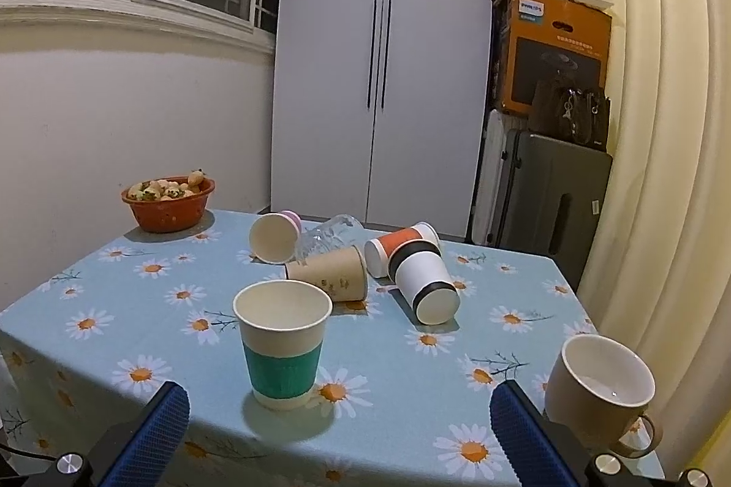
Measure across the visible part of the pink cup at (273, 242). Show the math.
Physical span ≈ 7.5 cm
Edge pixels: (271, 263), (278, 213)
Span in the image = √((278 − 271)² + (263 − 213)²) = 50 px
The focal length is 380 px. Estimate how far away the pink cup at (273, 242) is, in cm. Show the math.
Distance = focal length × physical span ÷ span in the image = 380 × 7.5 ÷ 50 = 57.0 cm
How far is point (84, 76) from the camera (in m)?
0.659
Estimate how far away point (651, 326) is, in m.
0.780
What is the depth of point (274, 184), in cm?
189.1
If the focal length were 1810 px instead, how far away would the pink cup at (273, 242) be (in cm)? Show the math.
Distance = focal length × physical span ÷ span in the image = 1810 × 7.5 ÷ 50 = 271.5 cm
